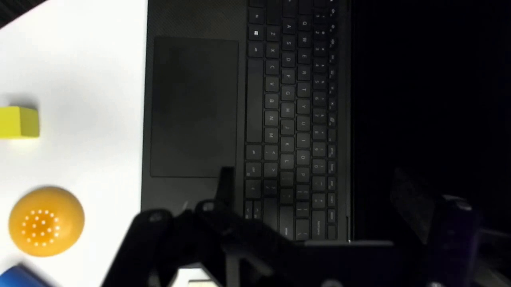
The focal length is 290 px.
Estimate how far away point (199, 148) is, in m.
0.311
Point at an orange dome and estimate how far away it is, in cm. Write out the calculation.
Position in the image: (46, 219)
Edges: (29, 193), (63, 251)
Apparent size = sqrt((63 - 29)^2 + (251 - 193)^2) = 67 px
Real size ≈ 6.8 cm
Distance from the camera = focal length * real size / apparent size = 290 * 6.8 / 67 = 29.4 cm
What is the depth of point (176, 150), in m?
0.309
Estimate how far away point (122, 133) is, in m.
0.314
